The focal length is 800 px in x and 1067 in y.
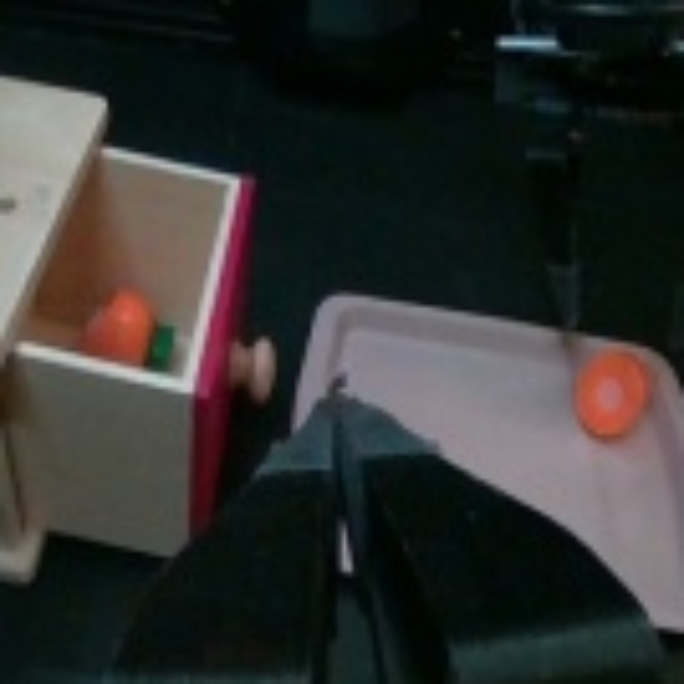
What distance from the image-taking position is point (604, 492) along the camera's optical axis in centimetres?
42.1

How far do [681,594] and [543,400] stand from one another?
4.19 inches

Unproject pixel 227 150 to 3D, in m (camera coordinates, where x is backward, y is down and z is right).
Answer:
(-0.565, -0.102, -0.082)

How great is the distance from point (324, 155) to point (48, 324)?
0.745ft

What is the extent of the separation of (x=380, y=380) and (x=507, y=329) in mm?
83

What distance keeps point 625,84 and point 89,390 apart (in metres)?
0.255

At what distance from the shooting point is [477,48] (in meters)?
0.667

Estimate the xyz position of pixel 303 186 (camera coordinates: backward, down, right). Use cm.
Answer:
(-55.1, -8.1, -2.7)

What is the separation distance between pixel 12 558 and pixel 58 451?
5.1 cm

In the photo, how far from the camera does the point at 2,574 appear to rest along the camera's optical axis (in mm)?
355

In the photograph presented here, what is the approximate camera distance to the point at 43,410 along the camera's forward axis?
0.323m

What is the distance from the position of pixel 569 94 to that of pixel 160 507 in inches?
9.16

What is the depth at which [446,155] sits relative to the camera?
590 mm

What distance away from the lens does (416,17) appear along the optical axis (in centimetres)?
64.8

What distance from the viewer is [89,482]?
13.62 inches

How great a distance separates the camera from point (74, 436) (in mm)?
330

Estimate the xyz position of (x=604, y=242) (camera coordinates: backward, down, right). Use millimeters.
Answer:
(-555, -52, 181)

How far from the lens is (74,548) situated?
37.1cm
